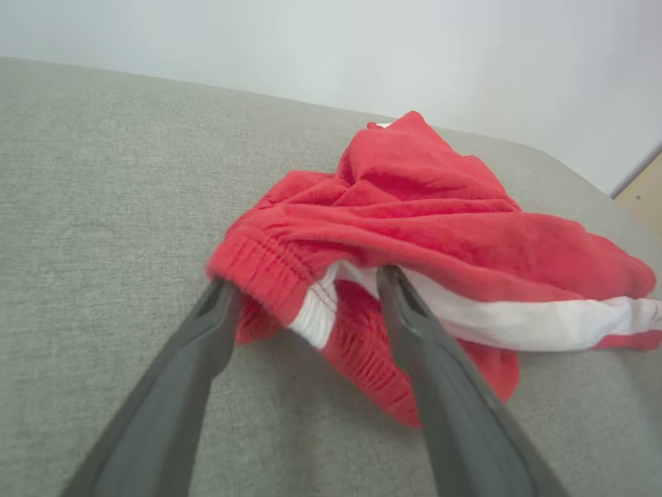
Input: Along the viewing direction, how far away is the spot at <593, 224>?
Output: 40.8 centimetres
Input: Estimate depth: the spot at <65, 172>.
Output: 16.5 centimetres
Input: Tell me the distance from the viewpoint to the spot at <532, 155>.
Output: 55.0 centimetres
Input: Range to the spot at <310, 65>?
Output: 55.8 centimetres
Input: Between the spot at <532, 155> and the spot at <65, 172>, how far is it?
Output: 60.4 centimetres
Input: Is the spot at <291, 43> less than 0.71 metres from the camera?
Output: yes
